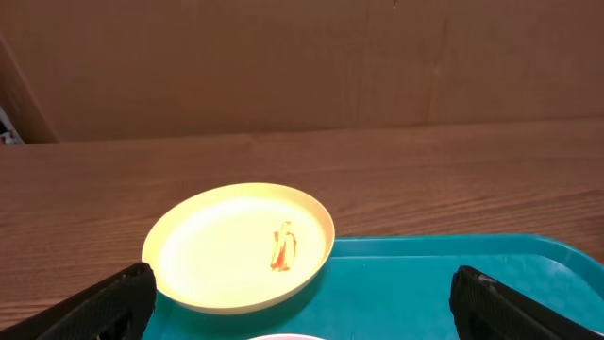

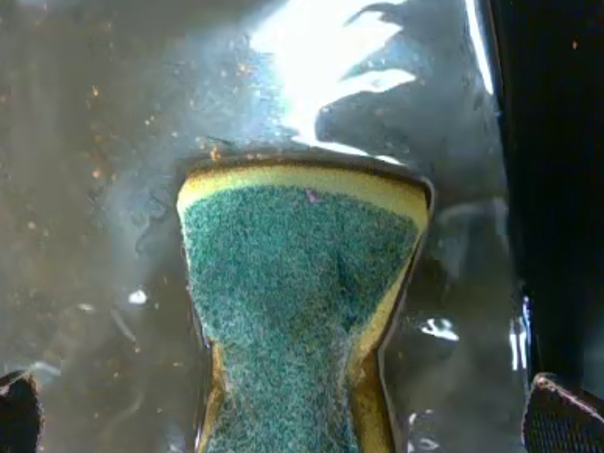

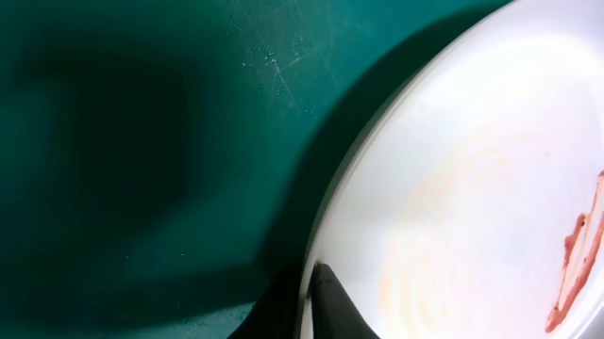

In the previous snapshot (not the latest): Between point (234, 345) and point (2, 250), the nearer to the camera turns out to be point (234, 345).
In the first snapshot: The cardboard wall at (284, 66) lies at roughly 55.8 centimeters from the camera.
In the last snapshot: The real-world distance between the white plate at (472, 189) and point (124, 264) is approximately 10.7 centimeters.
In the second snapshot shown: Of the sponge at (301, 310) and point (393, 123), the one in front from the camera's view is the sponge at (301, 310).
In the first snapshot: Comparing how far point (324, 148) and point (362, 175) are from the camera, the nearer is point (362, 175).
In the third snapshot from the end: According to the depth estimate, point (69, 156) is 54.2 centimeters from the camera.
